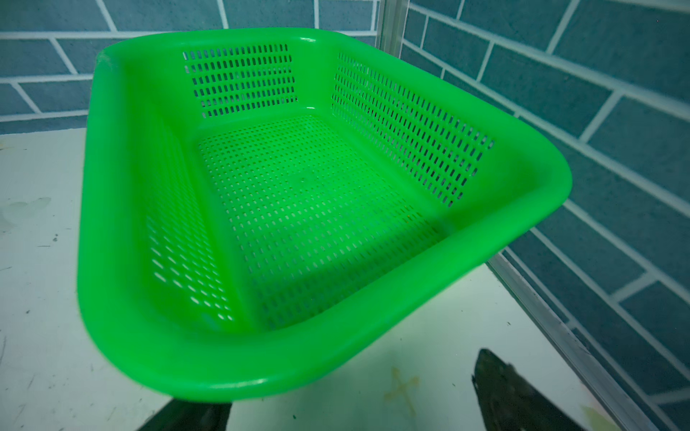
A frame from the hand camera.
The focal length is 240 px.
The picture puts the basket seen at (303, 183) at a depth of 260 mm.
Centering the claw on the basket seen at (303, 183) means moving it 47 mm left and 5 mm up.
